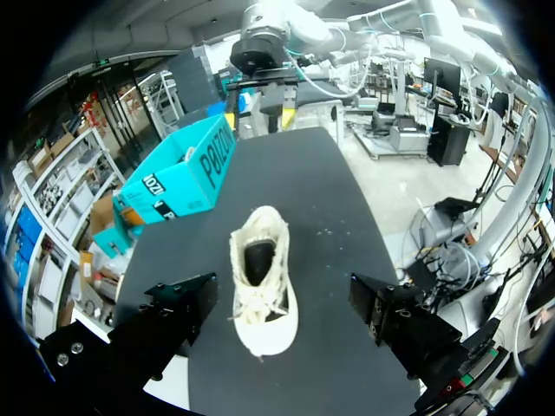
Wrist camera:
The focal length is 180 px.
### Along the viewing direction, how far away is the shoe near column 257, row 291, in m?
I'd estimate 0.216 metres.

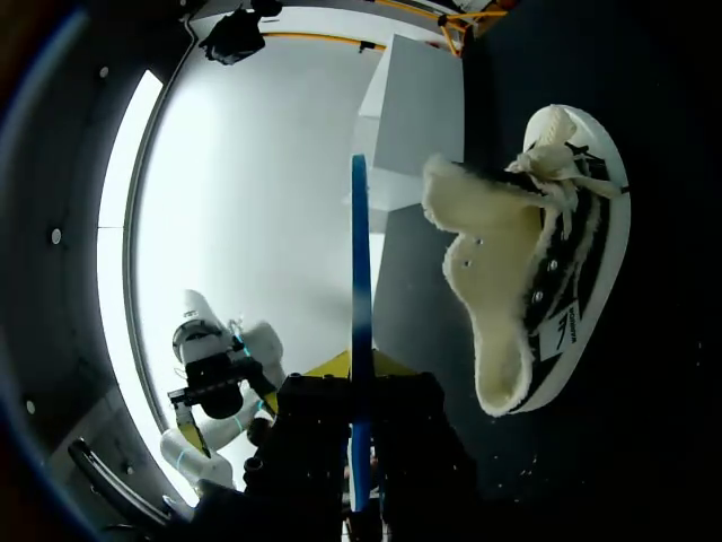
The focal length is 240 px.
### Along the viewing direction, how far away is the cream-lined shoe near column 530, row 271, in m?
I'd estimate 0.095 metres.

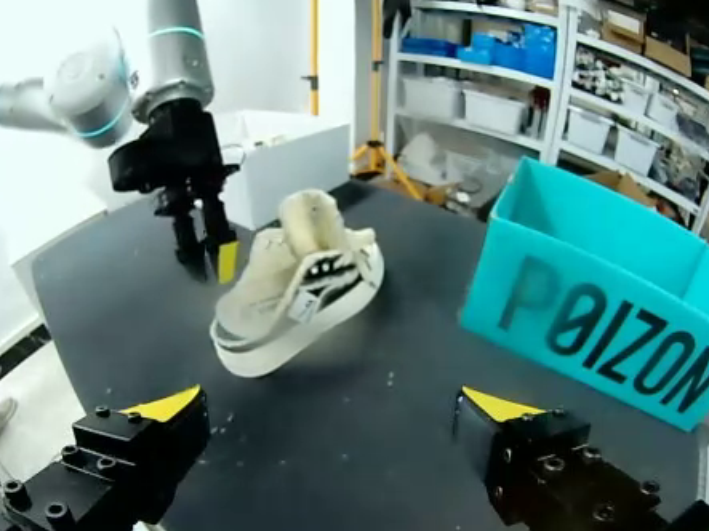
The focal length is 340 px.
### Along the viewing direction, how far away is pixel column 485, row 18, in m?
I'd estimate 1.831 metres.

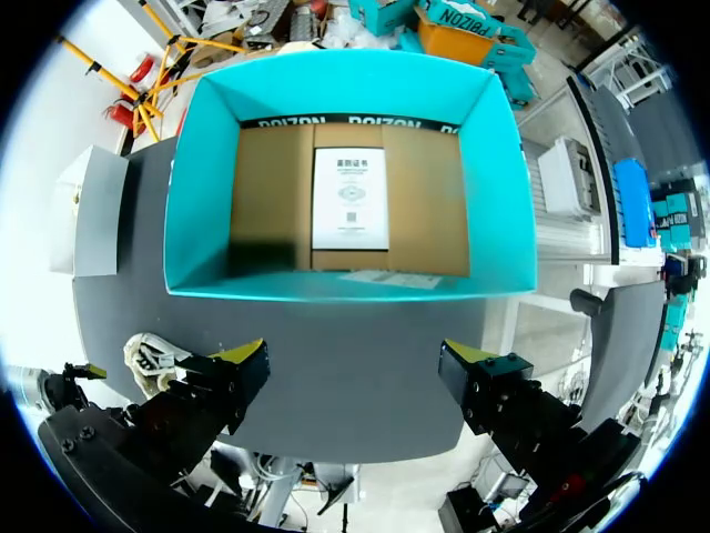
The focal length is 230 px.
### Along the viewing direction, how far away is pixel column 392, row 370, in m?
I'd estimate 0.353 metres.

